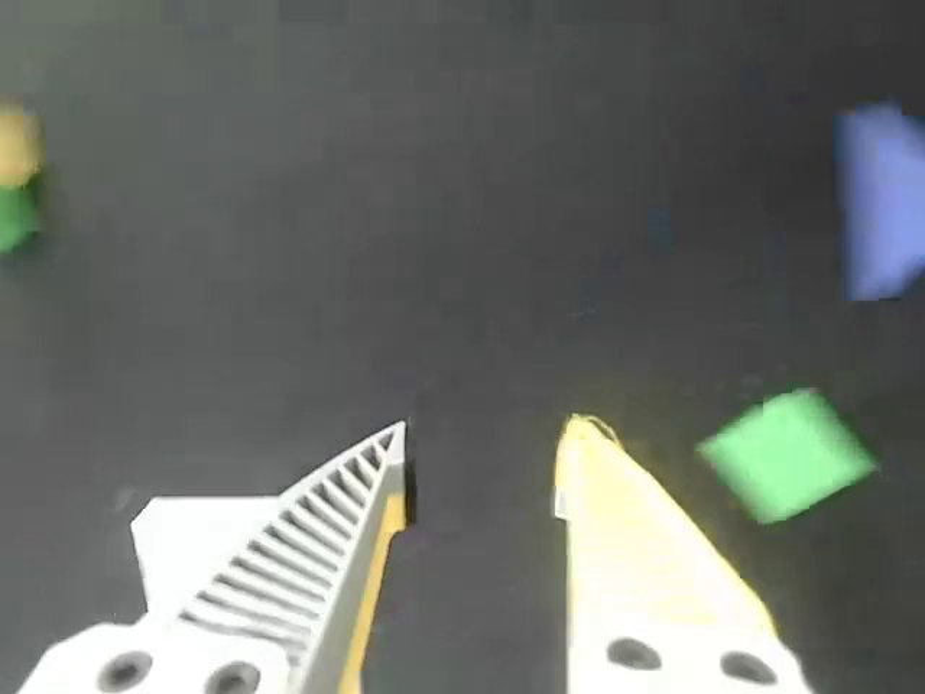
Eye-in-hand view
<question>Ignore everything else; how wide is the green square?
[A] 1 in
[B] 2 in</question>
<answer>[B] 2 in</answer>
